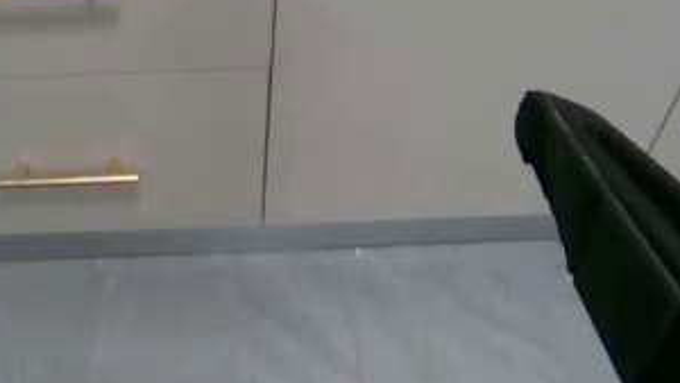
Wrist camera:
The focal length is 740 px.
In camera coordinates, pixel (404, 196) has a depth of 91 cm.
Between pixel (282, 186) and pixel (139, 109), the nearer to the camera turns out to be pixel (139, 109).
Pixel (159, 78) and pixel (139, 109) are 5 cm apart.
